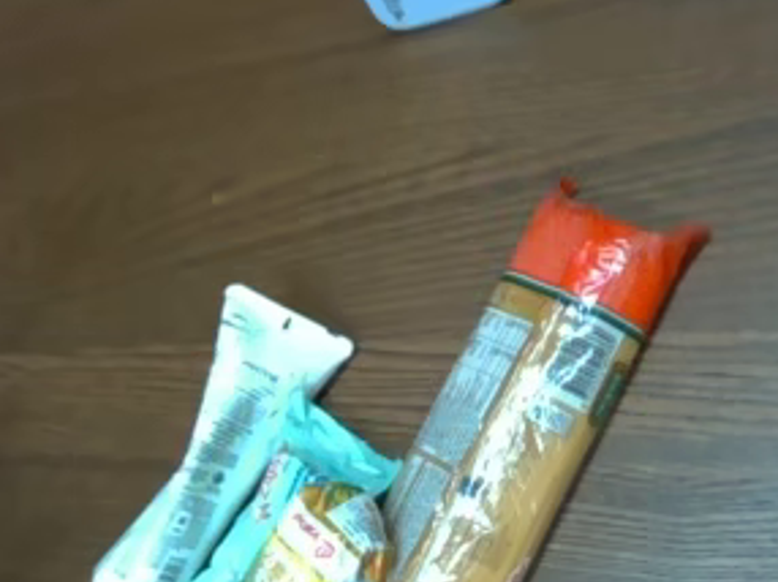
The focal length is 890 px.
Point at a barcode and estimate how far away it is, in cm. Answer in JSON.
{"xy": [578, 368], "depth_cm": 42.4}
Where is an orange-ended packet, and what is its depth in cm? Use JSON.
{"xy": [523, 406], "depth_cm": 42.5}
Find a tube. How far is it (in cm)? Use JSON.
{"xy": [284, 354], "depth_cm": 48.9}
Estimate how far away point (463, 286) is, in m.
0.499
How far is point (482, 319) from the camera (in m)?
0.453
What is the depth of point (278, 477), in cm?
46.8
